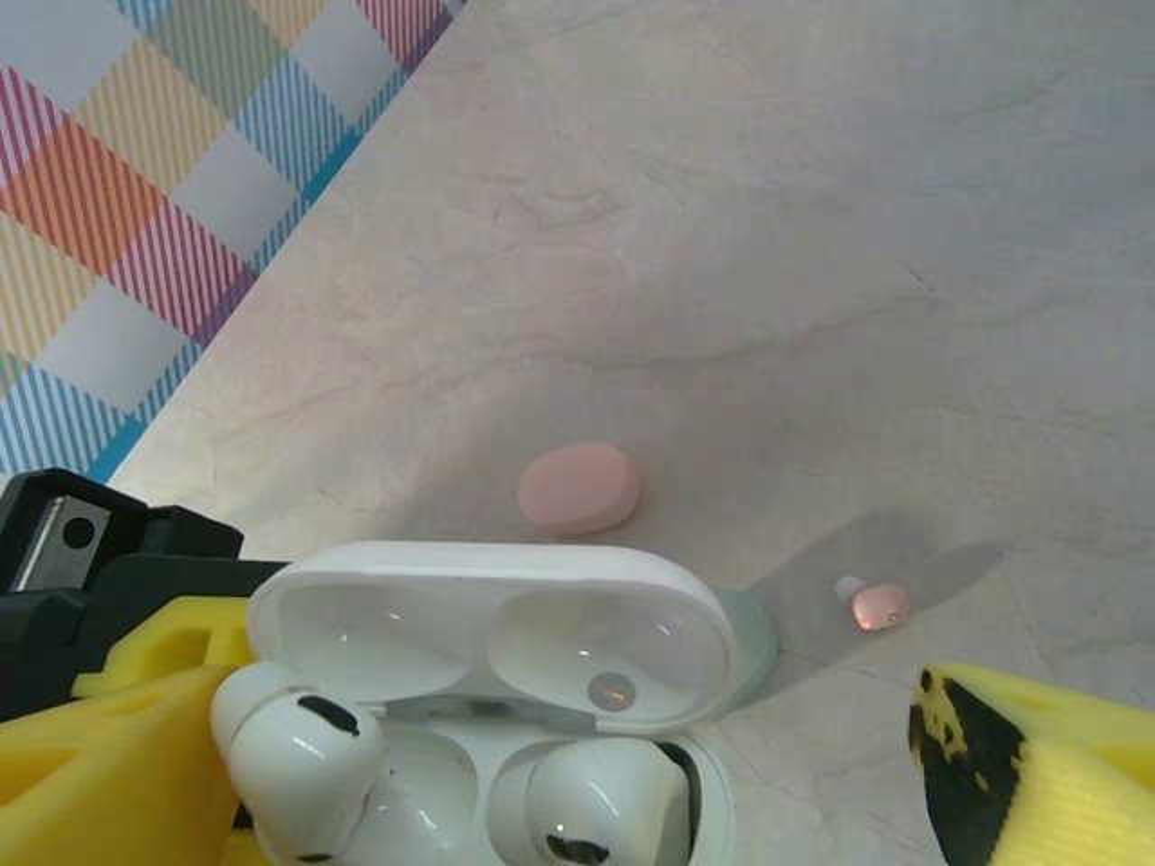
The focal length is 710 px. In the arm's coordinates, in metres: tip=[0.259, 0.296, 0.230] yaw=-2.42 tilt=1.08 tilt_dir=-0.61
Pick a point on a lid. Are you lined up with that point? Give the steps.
Lid: at (486, 634)
Spot straight below the gripper: (580, 702)
Error right in the image ≈ -0.008 m
Error up in the image ≈ 0.007 m
Image right, in the arm's axes = (cos(yaw), sin(yaw)) = (cos(-2.42), sin(-2.42)) = (-0.751, -0.661)
Image up, in the arm's axes = (-sin(yaw), cos(yaw)) = (0.661, -0.751)
Move = error right × image right + error up × image up = -0.008 × (-0.751, -0.661) + 0.007 × (0.661, -0.751) = (0.011, 0.000) m
New position = tip + move = (0.259, 0.296) + (0.011, 0.000) = (0.270, 0.296) m
Length of the move = √(0.011² + 0.000²) = 0.011 m
Lined up (within 0.02 m)? 0.011 < 0.02, so yes
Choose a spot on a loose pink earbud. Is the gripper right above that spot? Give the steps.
Loose pink earbud: at (877, 607)
Spot straight below the gripper: (580, 702)
Error right in the image ≈ 0.038 m
Error up in the image ≈ 0.070 m
Image right, in the arm's axes = (cos(yaw), sin(yaw)) = (cos(-2.42), sin(-2.42)) = (-0.751, -0.661)
Image up, in the arm's axes = (-sin(yaw), cos(yaw)) = (0.661, -0.751)
Move = error right × image right + error up × image up = 0.038 × (-0.751, -0.661) + 0.070 × (0.661, -0.751) = (0.018, -0.078) m
New position = tip + move = (0.259, 0.296) + (0.018, -0.078) = (0.277, 0.218) m
Length of the move = √(0.018² + (-0.078)²) = 0.080 m
Lined up (within 0.02 m)? 0.080 ≥ 0.02, so no
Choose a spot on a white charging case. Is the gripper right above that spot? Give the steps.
White charging case: at (453, 787)
Spot straight below the gripper: (580, 702)
Error right in the image ≈ -0.014 m
Error up in the image ≈ -0.010 m
Image right, in the arm's axes = (cos(yaw), sin(yaw)) = (cos(-2.42), sin(-2.42)) = (-0.751, -0.661)
Image up, in the arm's axes = (-sin(yaw), cos(yaw)) = (0.661, -0.751)
Move = error right × image right + error up × image up = -0.014 × (-0.751, -0.661) + (-0.010) × (0.661, -0.751) = (0.004, 0.017) m
New position = tip + move = (0.259, 0.296) + (0.004, 0.017) = (0.263, 0.313) m
Length of the move = √(0.004² + 0.017²) = 0.017 m
Lined up (within 0.02 m)? 0.017 < 0.02, so yes
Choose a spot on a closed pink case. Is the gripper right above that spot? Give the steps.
Closed pink case: at (578, 489)
Spot straight below the gripper: (580, 702)
Error right in the image ≈ -0.081 m
Error up in the image ≈ 0.142 m
Image right, in the arm's axes = (cos(yaw), sin(yaw)) = (cos(-2.42), sin(-2.42)) = (-0.751, -0.661)
Image up, in the arm's axes = (-sin(yaw), cos(yaw)) = (0.661, -0.751)
Move = error right × image right + error up × image up = -0.081 × (-0.751, -0.661) + 0.142 × (0.661, -0.751) = (0.155, -0.053) m
New position = tip + move = (0.259, 0.296) + (0.155, -0.053) = (0.414, 0.243) m
Length of the move = √(0.155² + (-0.053)²) = 0.164 m
Lined up (within 0.02 m)? 0.164 ≥ 0.02, so no
